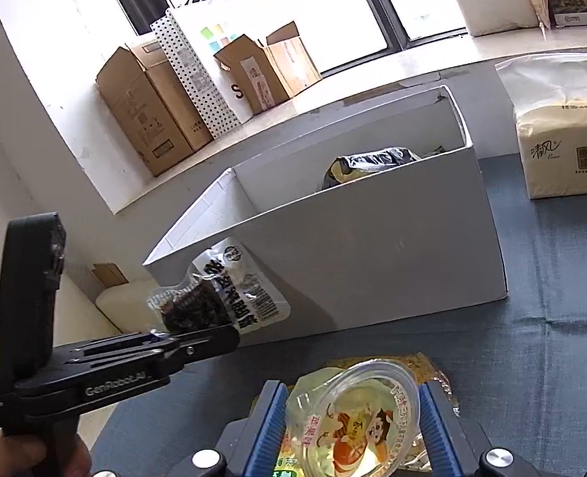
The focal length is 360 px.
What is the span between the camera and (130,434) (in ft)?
1.037

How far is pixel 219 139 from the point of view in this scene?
0.868 metres

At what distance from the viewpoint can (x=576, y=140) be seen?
23.5 centimetres

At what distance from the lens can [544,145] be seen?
25.5cm

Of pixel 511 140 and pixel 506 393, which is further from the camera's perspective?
pixel 511 140

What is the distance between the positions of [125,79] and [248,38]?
1.193ft

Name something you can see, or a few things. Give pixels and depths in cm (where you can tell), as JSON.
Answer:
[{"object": "clear jelly cup", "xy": [356, 433]}, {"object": "tissue pack", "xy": [582, 146], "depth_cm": 23.4}]

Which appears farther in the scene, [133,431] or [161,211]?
[161,211]

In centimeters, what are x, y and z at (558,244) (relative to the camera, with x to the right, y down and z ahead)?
(21.1, -0.3, 23.1)

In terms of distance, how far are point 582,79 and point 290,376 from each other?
37.9 cm

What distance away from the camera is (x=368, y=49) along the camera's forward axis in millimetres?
930

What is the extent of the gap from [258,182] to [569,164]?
1.190ft

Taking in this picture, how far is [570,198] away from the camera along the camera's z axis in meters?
0.265

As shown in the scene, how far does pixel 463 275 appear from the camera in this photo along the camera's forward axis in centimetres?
22.1

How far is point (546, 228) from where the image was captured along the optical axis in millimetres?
253

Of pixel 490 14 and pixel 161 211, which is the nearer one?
pixel 490 14

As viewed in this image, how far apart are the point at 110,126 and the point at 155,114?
0.193 metres

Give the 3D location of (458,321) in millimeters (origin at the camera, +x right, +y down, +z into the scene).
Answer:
(117, 57, 228)
